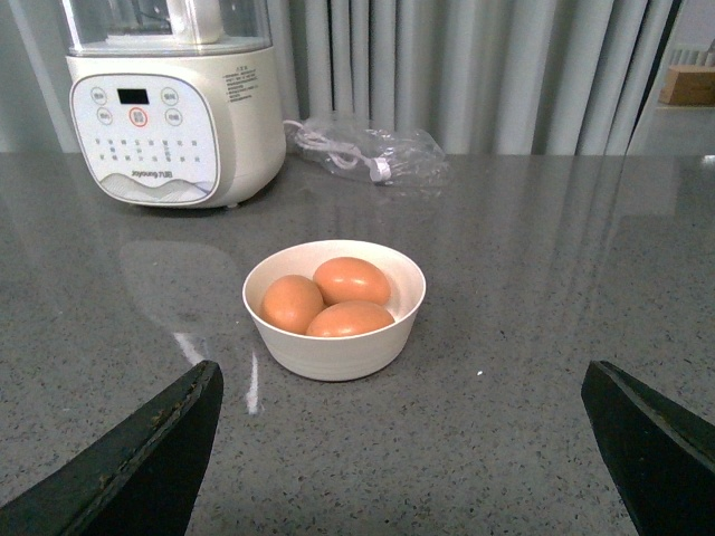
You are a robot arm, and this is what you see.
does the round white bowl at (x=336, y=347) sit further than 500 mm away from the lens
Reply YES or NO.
NO

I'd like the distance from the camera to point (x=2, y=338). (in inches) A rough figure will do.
Maybe 13 in.

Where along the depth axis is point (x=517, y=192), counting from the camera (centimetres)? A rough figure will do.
The depth is 57 cm.

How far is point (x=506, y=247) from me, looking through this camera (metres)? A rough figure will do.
Looks like 0.44 m.

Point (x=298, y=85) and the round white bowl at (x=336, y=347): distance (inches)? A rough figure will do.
Best guess: 23 in.

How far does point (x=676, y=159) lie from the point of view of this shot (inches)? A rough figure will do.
It's 27 in away.

